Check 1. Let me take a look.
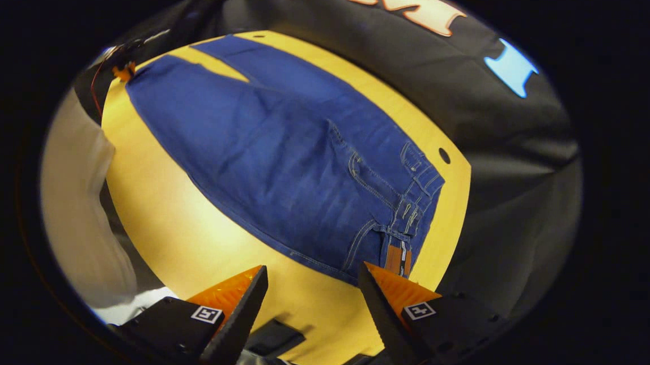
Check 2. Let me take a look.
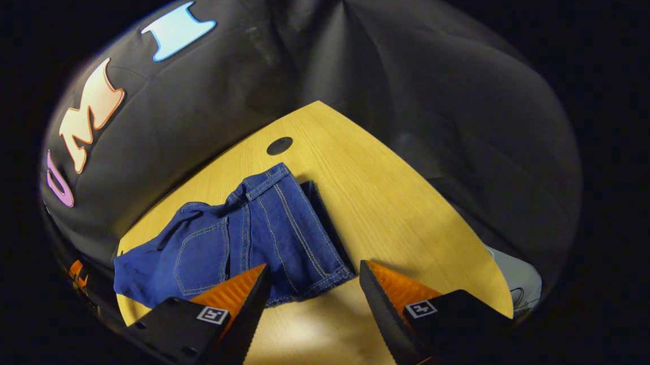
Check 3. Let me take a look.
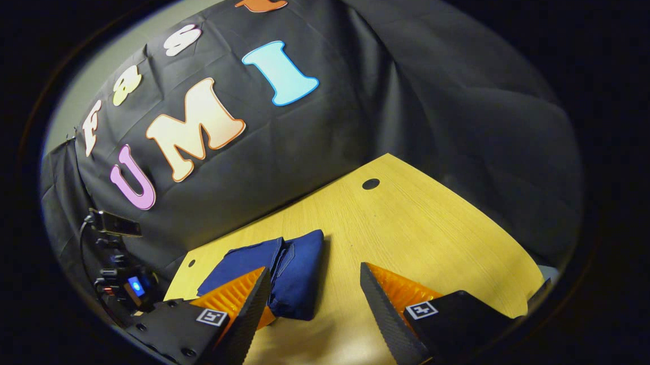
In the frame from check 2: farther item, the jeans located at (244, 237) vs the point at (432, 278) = jeans located at (244, 237)
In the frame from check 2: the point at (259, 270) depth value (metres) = 0.125
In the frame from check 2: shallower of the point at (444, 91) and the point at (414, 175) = point at (414, 175)
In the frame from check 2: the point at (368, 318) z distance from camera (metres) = 0.117
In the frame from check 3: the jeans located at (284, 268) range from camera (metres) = 0.351
